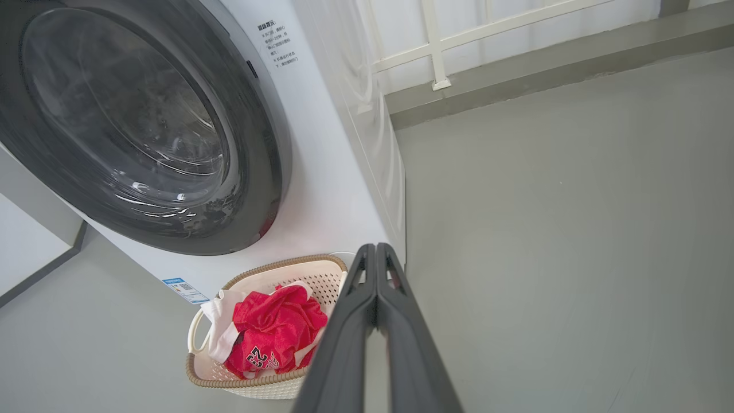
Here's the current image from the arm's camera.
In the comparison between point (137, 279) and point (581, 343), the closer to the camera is point (581, 343).
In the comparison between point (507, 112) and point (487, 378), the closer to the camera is point (487, 378).
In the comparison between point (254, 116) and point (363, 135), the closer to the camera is point (254, 116).
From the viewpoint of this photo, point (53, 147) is 44 cm away.
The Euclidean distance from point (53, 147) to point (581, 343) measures 89 cm.
